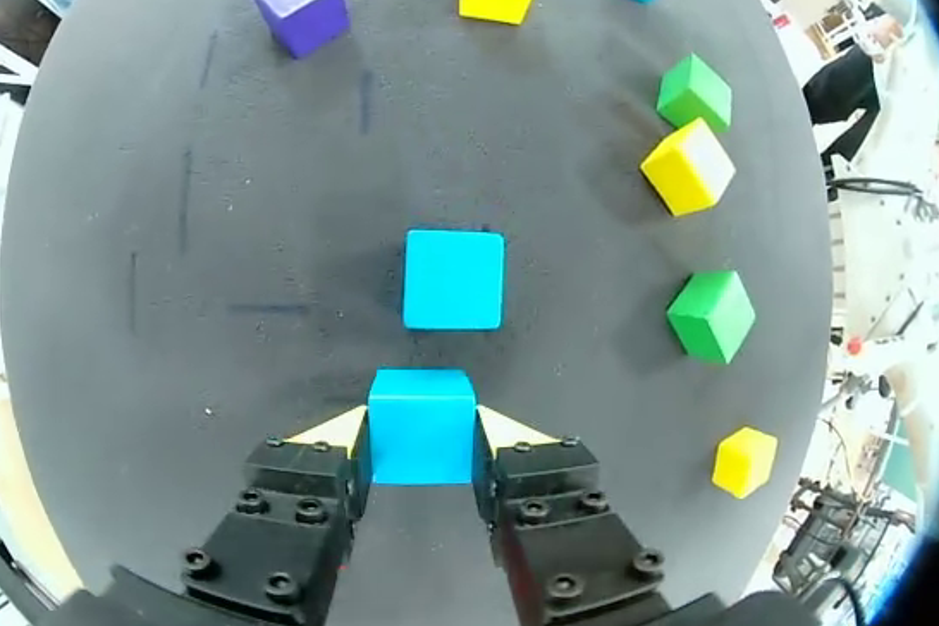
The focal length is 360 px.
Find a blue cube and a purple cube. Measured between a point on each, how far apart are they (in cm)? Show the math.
Blue cube: pixel (451, 267), depth ~ 11.0 cm
Purple cube: pixel (303, 4), depth ~ 11.1 cm
Offset across the image ~ 12.1 cm
Depth offset = 11.1 - 11.0 = 0.1 cm
Distance = sqrt(offset across the image**2 + depth offset**2) = sqrt(12.1**2 + 0.1**2) = 12.1 cm
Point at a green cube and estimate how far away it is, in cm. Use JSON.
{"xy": [711, 317], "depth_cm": 11.4}
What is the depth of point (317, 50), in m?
0.141
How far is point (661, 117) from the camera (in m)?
0.146
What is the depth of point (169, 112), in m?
0.137
